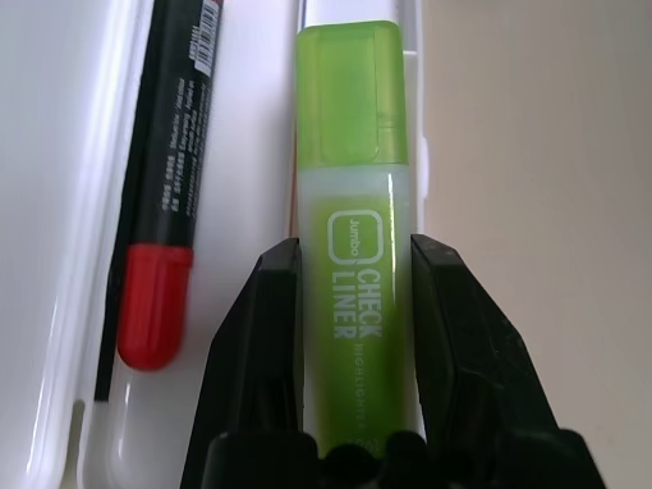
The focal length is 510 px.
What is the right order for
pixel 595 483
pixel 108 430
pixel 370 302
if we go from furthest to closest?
pixel 108 430
pixel 370 302
pixel 595 483

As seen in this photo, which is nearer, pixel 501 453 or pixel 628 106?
pixel 501 453

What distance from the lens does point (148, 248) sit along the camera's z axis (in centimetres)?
13.5

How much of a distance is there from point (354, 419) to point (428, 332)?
2.4cm

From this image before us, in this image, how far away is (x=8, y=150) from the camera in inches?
4.56

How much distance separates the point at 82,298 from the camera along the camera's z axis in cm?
13.1

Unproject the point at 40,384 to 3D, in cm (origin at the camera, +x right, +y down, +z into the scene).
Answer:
(-7.0, 3.4, 12.2)

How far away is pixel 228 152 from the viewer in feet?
0.510

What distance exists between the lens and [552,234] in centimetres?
15.5

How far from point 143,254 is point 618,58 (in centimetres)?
16.6

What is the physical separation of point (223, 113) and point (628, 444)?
0.153 meters

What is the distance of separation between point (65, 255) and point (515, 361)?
0.366ft

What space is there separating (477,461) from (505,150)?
0.119m

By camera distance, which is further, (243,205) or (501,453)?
(243,205)

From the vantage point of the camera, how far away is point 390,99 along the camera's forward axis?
4.34 inches

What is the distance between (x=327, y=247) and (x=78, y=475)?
0.287ft

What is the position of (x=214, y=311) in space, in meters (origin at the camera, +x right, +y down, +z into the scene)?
(-0.032, 0.019, 0.144)

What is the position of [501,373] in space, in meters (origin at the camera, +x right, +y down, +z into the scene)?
(0.027, 0.020, 0.078)

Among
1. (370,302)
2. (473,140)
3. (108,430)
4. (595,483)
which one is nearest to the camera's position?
(595,483)

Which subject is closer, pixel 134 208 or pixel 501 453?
pixel 501 453

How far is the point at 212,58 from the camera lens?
0.510ft

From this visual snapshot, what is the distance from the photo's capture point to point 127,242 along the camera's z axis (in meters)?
0.138

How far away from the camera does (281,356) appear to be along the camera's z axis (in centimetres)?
8.1
